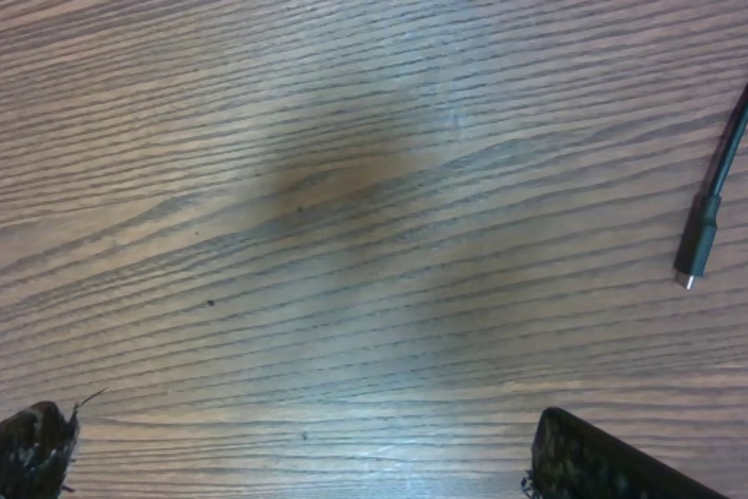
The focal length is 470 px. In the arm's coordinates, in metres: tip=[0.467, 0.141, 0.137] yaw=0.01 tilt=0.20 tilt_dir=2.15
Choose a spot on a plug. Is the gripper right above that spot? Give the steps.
Plug: pixel (703, 239)
Spot straight below the gripper: (341, 256)
Offset right in the image: about 0.157 m
Offset up in the image: about 0.015 m
Image right, in the arm's axes = (cos(yaw), sin(yaw)) = (cos(0.01), sin(0.01)) = (1.000, 0.010)
Image up, in the arm's axes = (-sin(yaw), cos(yaw)) = (-0.010, 1.000)
Move = offset right * image right + offset up * image up = 0.157 * (1.000, 0.010) + 0.015 * (-0.010, 1.000) = (0.157, 0.017) m
Goal = tip + move = (0.467, 0.141) + (0.157, 0.017) = (0.624, 0.158) m
Distance to move = sqrt(0.157^2 + 0.017^2) = 0.158 m
Lined up (within 0.02 m)? 0.158 >= 0.02, so no
